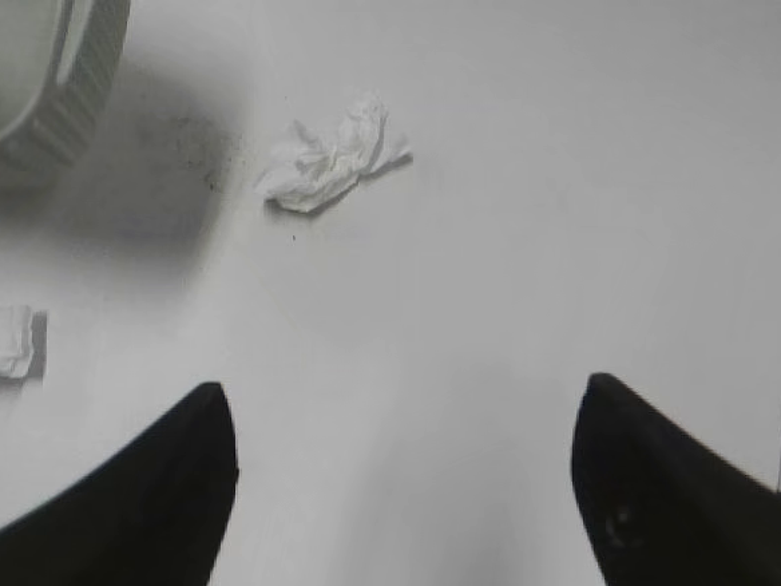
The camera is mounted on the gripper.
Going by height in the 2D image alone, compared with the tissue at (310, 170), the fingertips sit lower.
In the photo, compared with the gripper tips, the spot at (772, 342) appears higher.
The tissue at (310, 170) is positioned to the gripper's left.
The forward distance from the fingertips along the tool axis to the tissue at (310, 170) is 11.0 in.
